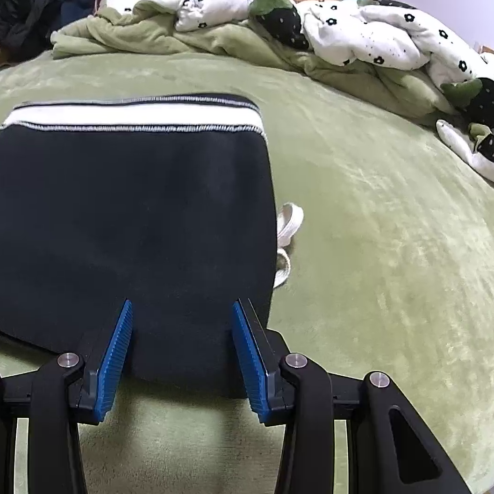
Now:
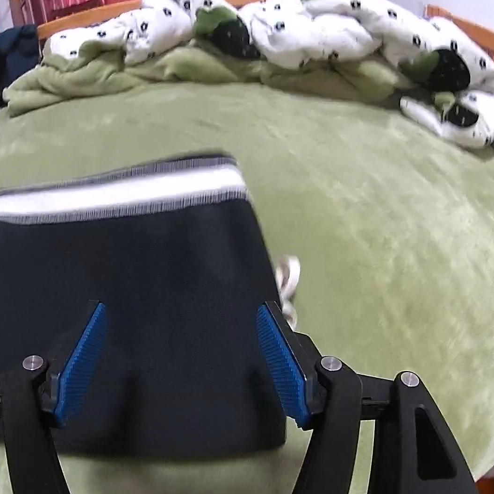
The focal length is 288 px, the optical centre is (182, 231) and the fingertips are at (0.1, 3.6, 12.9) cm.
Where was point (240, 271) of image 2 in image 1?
[243, 199]
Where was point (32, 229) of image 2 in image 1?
[48, 135]
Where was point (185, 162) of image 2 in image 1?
[209, 99]
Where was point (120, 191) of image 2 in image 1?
[140, 112]
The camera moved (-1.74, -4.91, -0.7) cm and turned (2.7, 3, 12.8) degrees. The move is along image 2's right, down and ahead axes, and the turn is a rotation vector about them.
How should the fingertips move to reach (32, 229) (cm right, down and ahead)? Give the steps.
Same point in image 1: (48, 135)
Lens distortion: too large to triangulate
Estimated depth ≈ 25.9 cm
Right of the camera ≈ -14.8 cm
Down from the camera ≈ -0.3 cm
Offset = (right, down, depth) - fingertips = (-14.8, -0.3, 25.9) - (0.1, 3.6, 12.9) = (-14.9, -3.9, 13.0) cm
Between the fingers? no
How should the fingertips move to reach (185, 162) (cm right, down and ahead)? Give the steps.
Same point in image 1: (209, 99)
Lens distortion: too large to triangulate
Estimated depth ≈ 26.0 cm
Right of the camera ≈ 0.3 cm
Down from the camera ≈ -6.4 cm
Offset = (right, down, depth) - fingertips = (0.3, -6.4, 26.0) - (0.1, 3.6, 12.9) = (0.2, -10.0, 13.1) cm
Between the fingers? no
